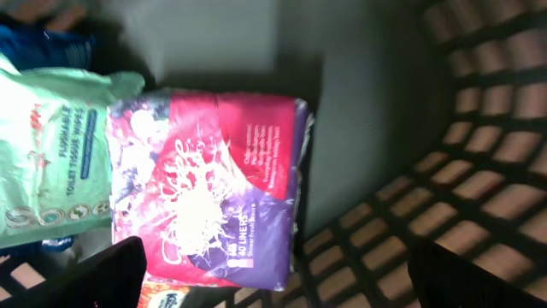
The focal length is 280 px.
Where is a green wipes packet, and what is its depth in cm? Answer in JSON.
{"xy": [55, 99], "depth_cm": 16.2}
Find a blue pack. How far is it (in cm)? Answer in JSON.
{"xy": [37, 48], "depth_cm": 16.7}
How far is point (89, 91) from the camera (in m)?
0.178
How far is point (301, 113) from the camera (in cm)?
17.1
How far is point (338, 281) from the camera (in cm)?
19.2
